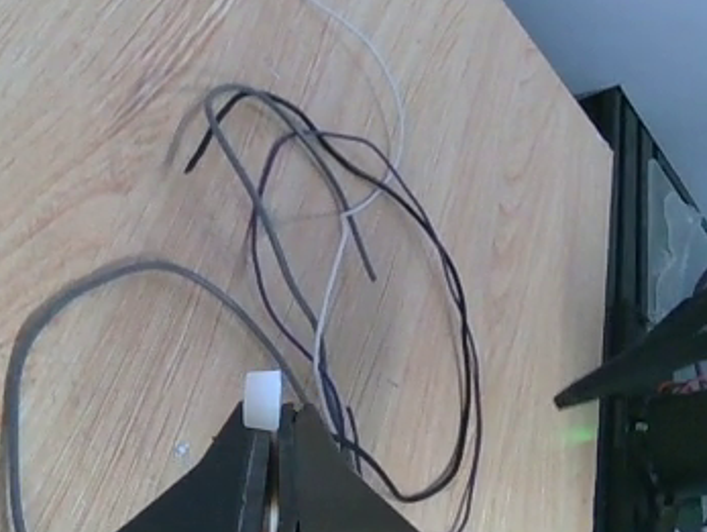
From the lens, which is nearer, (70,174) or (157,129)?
(70,174)

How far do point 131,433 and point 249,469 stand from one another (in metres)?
0.150

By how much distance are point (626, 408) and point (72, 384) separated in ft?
1.221

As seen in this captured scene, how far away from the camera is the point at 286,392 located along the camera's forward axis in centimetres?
29.8

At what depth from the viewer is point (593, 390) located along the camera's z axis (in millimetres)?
263

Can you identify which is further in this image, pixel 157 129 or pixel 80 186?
pixel 157 129

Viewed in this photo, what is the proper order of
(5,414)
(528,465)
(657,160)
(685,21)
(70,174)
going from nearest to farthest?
1. (5,414)
2. (70,174)
3. (528,465)
4. (685,21)
5. (657,160)

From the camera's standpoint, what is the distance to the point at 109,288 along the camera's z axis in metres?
0.251

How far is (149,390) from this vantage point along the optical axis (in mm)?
250

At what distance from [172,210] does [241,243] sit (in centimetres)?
3.3

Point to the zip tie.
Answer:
(265, 394)

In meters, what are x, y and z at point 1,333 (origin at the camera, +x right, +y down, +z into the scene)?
(-0.100, 0.019, 0.217)

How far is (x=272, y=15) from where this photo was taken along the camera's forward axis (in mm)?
360

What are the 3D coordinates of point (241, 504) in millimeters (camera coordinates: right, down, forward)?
(-13, 28, 90)

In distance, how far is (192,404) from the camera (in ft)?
0.859

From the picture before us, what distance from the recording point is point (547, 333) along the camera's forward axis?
0.473m

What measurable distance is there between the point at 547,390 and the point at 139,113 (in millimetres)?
281

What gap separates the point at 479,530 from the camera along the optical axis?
1.201 feet
